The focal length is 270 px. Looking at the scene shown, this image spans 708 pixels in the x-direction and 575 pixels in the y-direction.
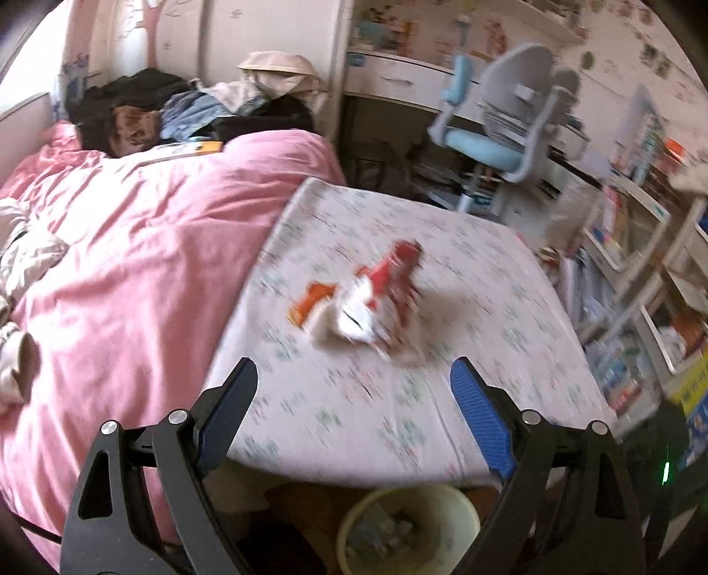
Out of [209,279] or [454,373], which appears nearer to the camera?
[454,373]

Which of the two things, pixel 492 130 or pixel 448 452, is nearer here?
pixel 448 452

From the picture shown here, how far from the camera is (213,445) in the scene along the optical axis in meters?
0.067

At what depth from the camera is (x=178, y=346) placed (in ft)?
0.742

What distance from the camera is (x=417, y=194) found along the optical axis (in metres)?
1.349

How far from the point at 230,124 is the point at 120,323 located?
69.0 cm

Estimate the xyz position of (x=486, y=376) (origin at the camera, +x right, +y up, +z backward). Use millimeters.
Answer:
(153, -101, -274)

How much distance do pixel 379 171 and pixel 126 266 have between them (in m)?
1.319

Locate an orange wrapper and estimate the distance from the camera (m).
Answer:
(310, 305), 0.290 m

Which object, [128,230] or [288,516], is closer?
[128,230]

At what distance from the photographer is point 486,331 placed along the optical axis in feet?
1.064

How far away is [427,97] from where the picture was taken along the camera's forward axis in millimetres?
900

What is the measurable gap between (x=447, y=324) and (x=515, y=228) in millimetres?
1028

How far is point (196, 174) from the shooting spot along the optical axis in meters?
0.428

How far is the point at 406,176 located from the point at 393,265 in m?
1.286

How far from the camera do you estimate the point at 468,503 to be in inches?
11.31

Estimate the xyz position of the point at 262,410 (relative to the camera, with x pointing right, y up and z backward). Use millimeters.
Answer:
(-80, -108, -214)

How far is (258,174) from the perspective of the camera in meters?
0.453

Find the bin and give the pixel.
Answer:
[407, 527]
